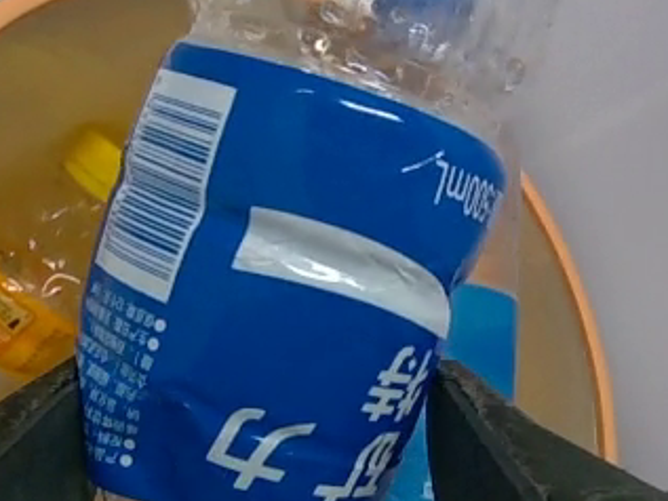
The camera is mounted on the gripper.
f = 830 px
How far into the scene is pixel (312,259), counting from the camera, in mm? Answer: about 116 millimetres
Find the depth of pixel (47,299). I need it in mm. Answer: about 290 millimetres
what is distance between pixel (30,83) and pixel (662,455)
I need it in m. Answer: about 0.576 metres
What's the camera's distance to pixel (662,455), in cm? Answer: about 64.8 centimetres
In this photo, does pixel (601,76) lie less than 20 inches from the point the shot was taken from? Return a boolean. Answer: false
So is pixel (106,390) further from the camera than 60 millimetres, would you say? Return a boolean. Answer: true
